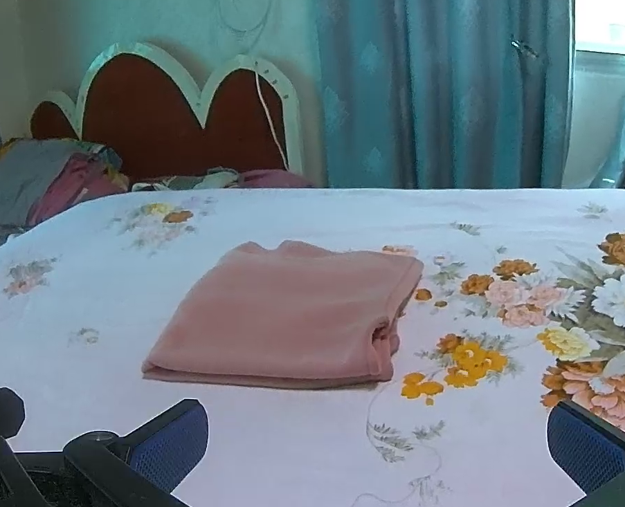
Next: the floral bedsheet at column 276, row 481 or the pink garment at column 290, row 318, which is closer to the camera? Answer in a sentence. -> From the camera's viewpoint, the closer of the floral bedsheet at column 276, row 481 and the pink garment at column 290, row 318 is the floral bedsheet.
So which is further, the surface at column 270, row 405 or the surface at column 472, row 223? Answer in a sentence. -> Comparing the surface at column 270, row 405 with the surface at column 472, row 223, the object at greater depth is the surface at column 472, row 223.
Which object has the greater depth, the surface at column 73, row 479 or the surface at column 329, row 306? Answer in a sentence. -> Between the surface at column 73, row 479 and the surface at column 329, row 306, the one lying at greater depth is the surface at column 329, row 306.
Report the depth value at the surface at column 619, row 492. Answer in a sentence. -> The scene depth at the surface at column 619, row 492 is 0.062 m.
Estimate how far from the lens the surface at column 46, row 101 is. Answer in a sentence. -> The distance from the camera to the surface at column 46, row 101 is 2.210 m.
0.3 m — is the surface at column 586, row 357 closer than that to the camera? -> nope
